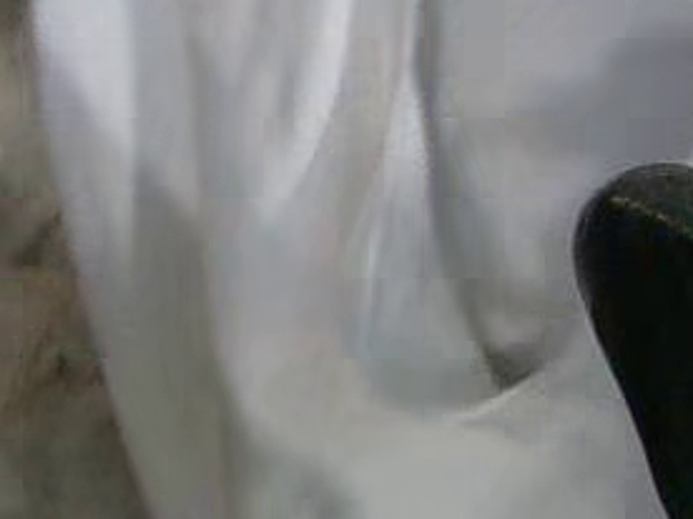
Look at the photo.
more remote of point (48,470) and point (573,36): point (48,470)
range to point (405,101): 344 millimetres
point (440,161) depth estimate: 353 millimetres
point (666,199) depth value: 96 millimetres
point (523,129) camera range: 327 millimetres
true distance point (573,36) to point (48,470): 751 millimetres
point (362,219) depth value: 367 millimetres
